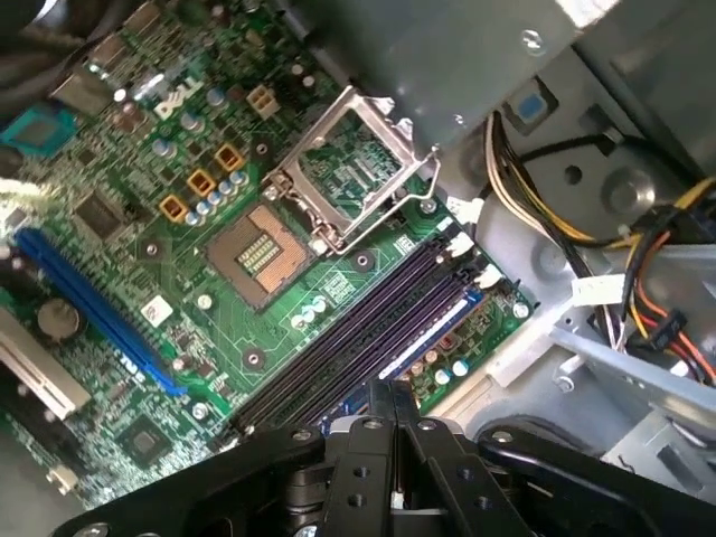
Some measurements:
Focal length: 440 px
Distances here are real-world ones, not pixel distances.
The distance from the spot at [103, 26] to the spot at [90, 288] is 5 inches.
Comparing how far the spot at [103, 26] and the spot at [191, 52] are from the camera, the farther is the spot at [191, 52].
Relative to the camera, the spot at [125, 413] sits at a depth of 9 inches.
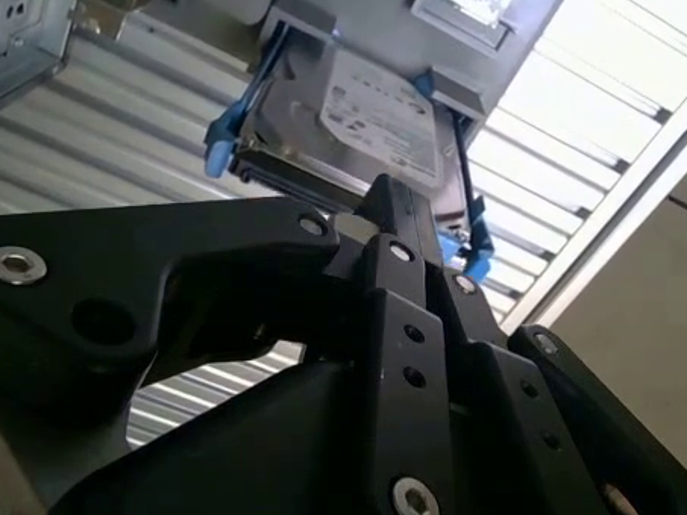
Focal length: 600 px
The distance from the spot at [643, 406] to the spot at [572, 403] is 69 inches.
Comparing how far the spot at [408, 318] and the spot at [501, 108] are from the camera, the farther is the spot at [501, 108].
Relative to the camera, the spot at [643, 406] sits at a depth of 63 inches.
